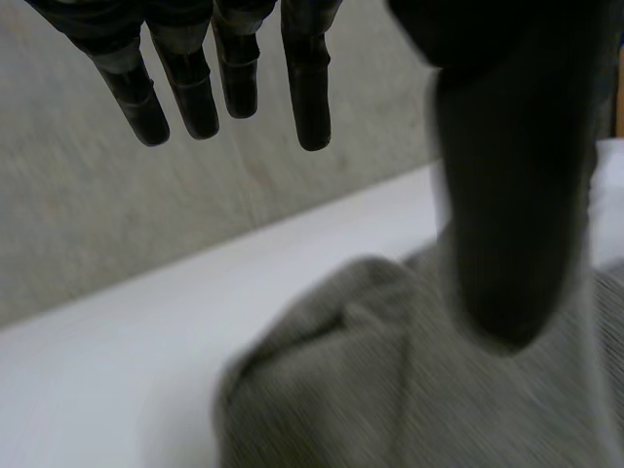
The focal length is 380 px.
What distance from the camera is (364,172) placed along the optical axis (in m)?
0.83

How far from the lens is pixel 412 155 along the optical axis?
2.882 ft

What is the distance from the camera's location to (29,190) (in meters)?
0.57

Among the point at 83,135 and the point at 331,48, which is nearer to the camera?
the point at 83,135

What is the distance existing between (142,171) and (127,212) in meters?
0.07

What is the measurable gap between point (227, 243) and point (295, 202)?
0.16 meters

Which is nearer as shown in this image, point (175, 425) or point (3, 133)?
point (175, 425)

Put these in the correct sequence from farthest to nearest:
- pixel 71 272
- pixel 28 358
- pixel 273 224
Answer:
pixel 273 224, pixel 71 272, pixel 28 358

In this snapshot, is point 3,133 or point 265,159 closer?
point 3,133

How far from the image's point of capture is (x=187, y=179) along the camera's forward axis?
2.181ft

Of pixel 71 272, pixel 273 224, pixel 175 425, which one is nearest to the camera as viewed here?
pixel 175 425

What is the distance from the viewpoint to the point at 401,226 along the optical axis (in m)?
0.60

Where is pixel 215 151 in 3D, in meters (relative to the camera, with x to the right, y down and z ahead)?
(-0.172, -0.152, 0.677)

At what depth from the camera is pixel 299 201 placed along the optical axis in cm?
77.1

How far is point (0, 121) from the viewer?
53.6 centimetres

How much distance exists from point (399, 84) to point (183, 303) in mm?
632

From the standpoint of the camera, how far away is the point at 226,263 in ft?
2.04

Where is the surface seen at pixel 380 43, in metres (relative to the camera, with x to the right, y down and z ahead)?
(0.139, -0.399, 0.782)

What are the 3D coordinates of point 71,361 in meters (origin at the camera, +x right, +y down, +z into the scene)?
(-0.287, 0.148, 0.451)

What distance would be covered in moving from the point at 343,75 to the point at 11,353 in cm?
71.2

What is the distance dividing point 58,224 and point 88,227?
0.131 feet

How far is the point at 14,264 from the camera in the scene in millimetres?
576
